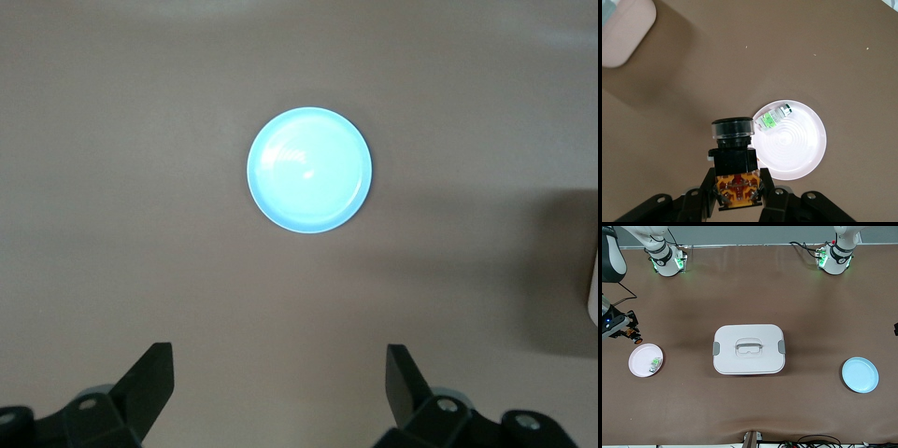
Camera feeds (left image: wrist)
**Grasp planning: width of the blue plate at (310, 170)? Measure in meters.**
0.187 m

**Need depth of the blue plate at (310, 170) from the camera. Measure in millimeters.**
549 mm

